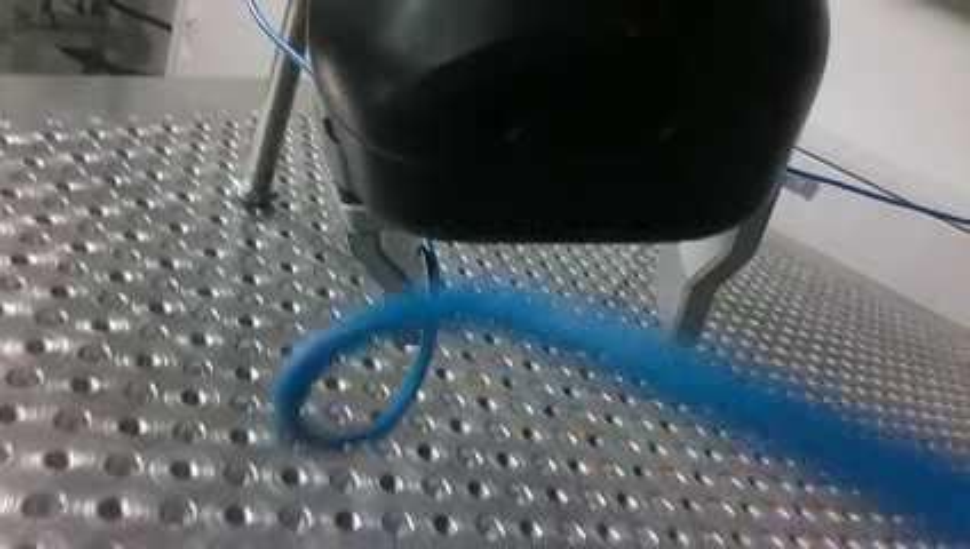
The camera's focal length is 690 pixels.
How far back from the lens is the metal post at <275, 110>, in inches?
11.7 inches.
